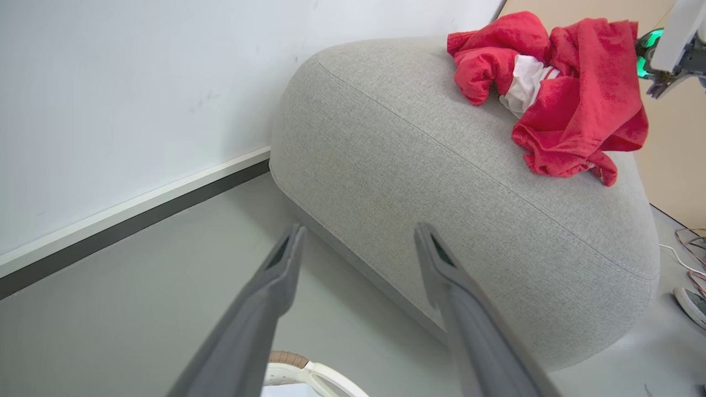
(1) distance from camera to the seat located at (441, 182)?
(A) 12 inches
(B) 8 inches
(C) 3 inches
(D) 5 inches
Solution: A
(2) From where the camera stands, is the point at (213, 136) or the point at (406, 78) closer?
(A) the point at (406, 78)
(B) the point at (213, 136)
Solution: A
(3) Verify: the point at (237, 274) has smaller depth from the camera than the point at (419, 175).
(A) Yes
(B) No
Solution: B
